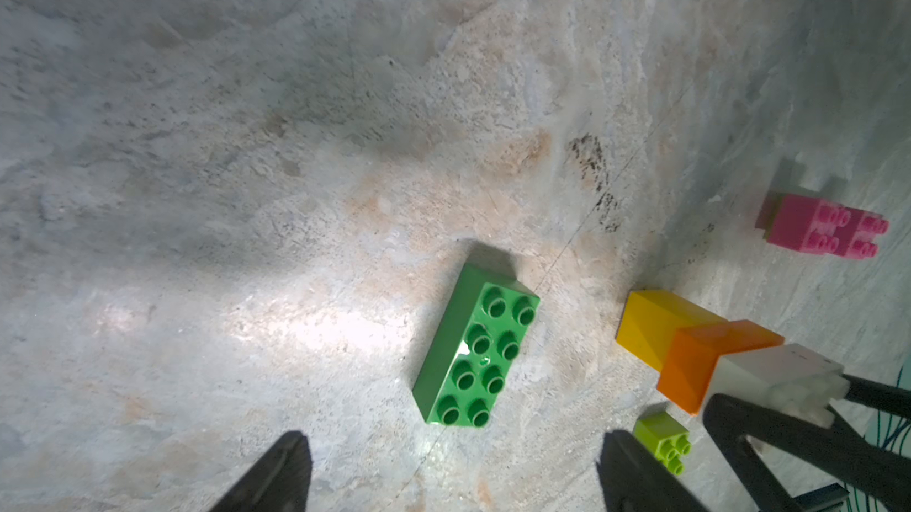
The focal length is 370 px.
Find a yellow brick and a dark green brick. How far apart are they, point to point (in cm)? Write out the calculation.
Yellow brick: at (658, 313), depth ≈ 20.3 cm
Dark green brick: at (492, 305), depth ≈ 15.7 cm
Offset across the image ≈ 9.6 cm
Depth offset = 20.3 - 15.7 = 4.6 cm
Total distance = √(offset across the image² + depth offset²) = √(9.6² + 4.6²) = 10.6 cm
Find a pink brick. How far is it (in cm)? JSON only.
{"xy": [809, 218], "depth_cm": 22.6}
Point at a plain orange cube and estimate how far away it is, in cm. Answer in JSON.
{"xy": [702, 342], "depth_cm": 17.5}
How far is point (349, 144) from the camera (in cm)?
13.2
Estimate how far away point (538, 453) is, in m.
0.228
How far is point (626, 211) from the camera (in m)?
0.198
